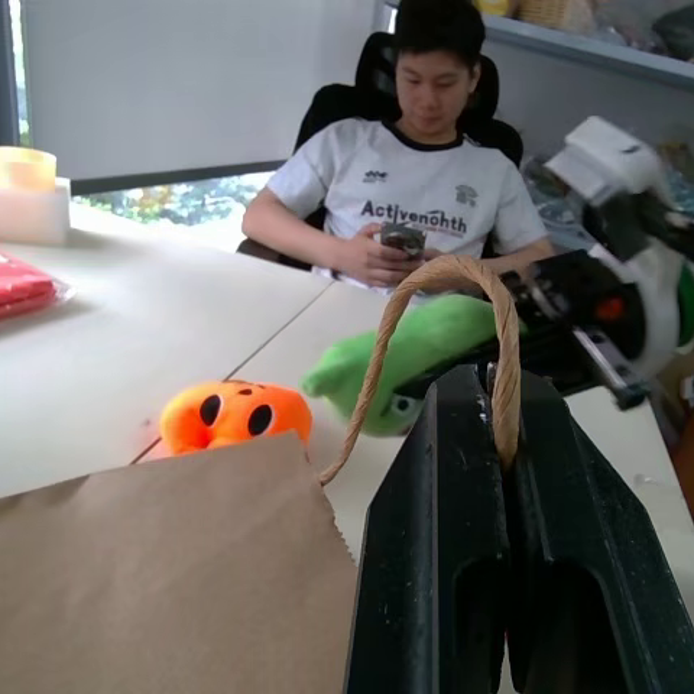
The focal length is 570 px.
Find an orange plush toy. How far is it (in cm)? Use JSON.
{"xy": [234, 417], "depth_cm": 35.7}
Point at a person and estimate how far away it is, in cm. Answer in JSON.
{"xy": [404, 180], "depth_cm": 107.3}
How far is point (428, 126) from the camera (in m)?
1.061
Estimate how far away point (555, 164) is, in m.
0.258
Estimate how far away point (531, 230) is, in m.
1.150
